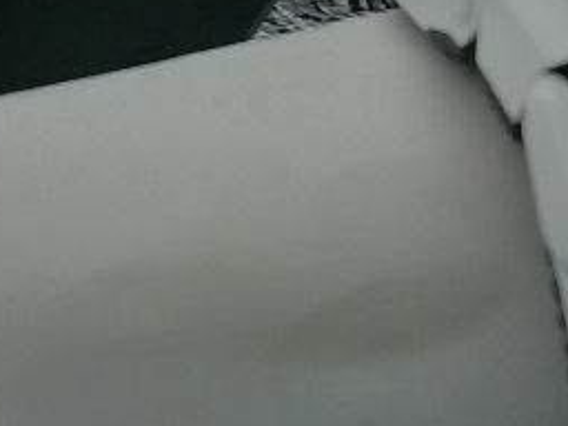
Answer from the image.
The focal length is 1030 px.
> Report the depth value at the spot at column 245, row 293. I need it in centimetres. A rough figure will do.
Approximately 11 centimetres.
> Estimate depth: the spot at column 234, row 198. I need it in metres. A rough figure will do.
Approximately 0.11 metres.
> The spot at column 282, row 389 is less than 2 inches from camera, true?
No.
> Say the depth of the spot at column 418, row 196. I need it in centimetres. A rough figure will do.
Approximately 11 centimetres.
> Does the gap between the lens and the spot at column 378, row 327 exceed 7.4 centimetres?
Yes.
